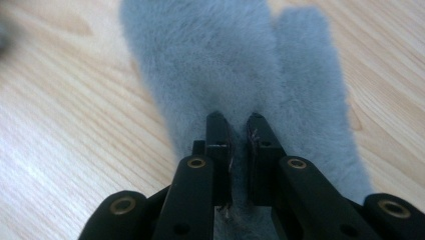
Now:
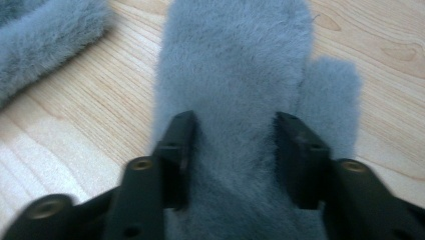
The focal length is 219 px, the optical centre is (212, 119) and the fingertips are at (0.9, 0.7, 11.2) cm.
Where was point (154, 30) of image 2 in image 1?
[65, 52]
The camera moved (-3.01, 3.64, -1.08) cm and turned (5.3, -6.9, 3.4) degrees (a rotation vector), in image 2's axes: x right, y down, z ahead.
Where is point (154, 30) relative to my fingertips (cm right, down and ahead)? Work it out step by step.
In image 1: (65, 52)
Lens distortion: small
Without the rotation = (65, 52) rotated by (-5.3, 6.9, -3.4) degrees = (100, 85)
Parallax in y = 85 - 30 = 55 px
Pixels from centre = 85 - 119 = -34 px
Depth = (focal length × move down - pixels from centre × move ahead) / parallax = (219 × 3.64 - (-34) × (-1.08)) / 55 = (797.16 - 36.72) / 55 = 760.44 / 55 = 13.8 cm
Right of the camera = (x - centre x) × depth / focal length = (154 - 212) × 13.8 / 219 = -3.7 cm
Down from the camera = (y - centre y) × depth / focal length = (30 - 119) × 13.8 / 219 = -5.6 cm
Offset = (right, down, depth) - fingertips = (-3.7, -5.6, 13.8) - (0.9, 0.7, 11.2) = (-4.6, -6.3, 2.6) cm
Is that point where the fingertips would close? no
